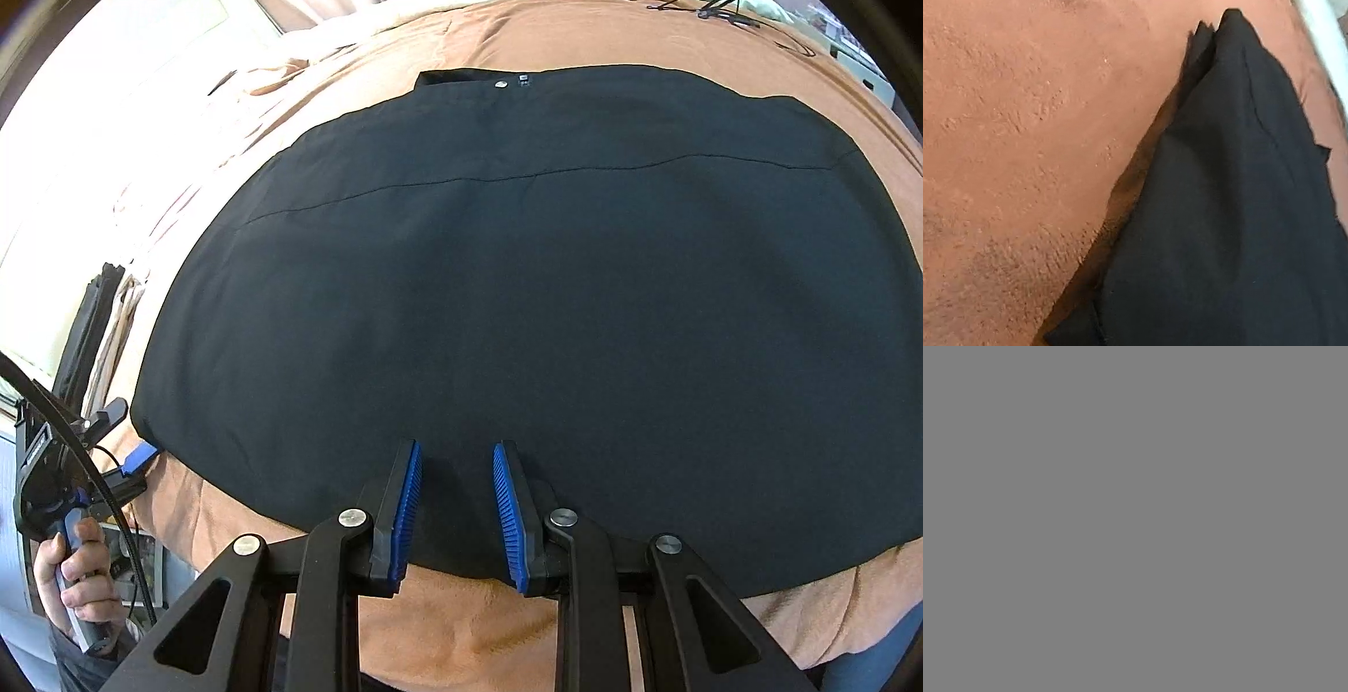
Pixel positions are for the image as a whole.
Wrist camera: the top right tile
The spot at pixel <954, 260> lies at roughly 104 mm from the camera.
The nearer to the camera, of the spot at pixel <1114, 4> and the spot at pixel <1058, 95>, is the spot at pixel <1058, 95>.
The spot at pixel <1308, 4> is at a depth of 859 mm.
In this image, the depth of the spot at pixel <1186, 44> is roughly 281 mm.
